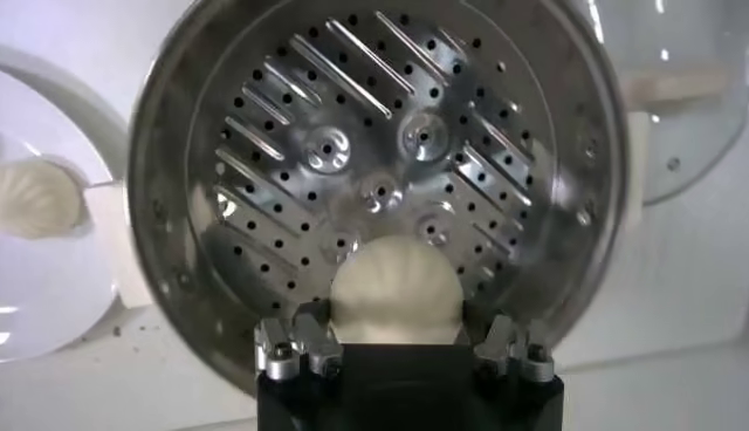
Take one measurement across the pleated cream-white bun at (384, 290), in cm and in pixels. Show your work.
Actual size ~ 8.0 cm
Endpoints: (331, 290), (461, 290)
Size in pixels = 461 - 331 = 130 px
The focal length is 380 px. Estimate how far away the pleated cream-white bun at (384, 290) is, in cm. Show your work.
Distance = focal length * actual size / size in pixels = 380 * 8.0 / 130 = 23.4 cm
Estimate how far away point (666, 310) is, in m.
0.536
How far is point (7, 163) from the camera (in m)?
0.377
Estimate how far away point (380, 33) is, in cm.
26.0
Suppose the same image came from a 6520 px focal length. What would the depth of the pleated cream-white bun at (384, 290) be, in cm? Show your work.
Distance = focal length * actual size / size in pixels = 6520 * 8.0 / 130 = 401.2 cm
